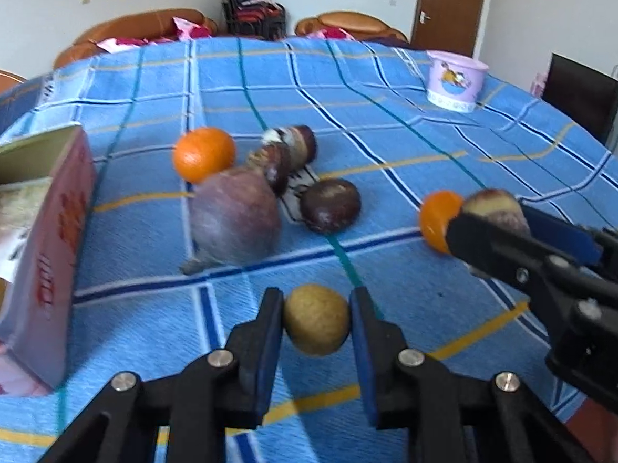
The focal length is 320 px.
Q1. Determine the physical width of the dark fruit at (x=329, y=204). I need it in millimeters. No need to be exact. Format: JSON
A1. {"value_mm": 36}

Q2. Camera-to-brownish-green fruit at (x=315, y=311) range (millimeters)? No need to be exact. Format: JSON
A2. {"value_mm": 104}

